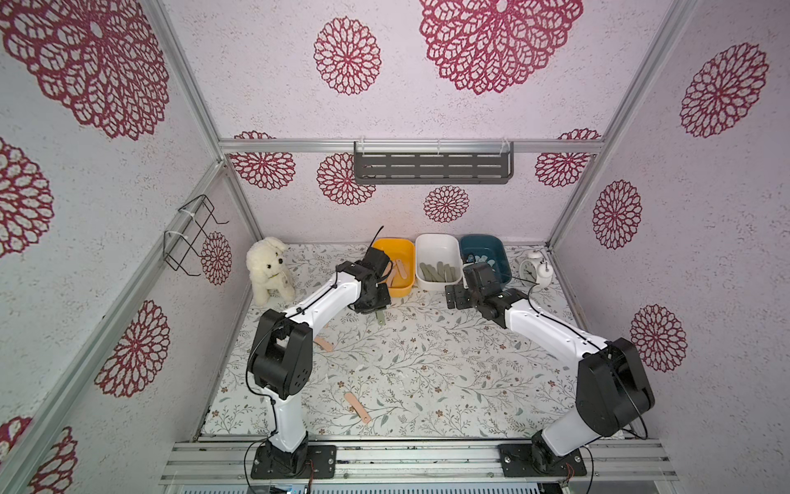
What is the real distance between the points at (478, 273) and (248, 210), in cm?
87.4
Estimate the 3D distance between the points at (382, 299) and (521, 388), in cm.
47.1
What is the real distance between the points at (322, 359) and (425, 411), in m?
0.34
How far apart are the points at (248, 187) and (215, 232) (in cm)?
20.9
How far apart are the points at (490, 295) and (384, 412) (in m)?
0.43
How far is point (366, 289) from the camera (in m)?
0.69
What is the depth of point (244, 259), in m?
0.92
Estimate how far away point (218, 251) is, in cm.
98.2
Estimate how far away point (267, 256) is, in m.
0.93
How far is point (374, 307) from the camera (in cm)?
82.9
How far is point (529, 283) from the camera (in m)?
1.08
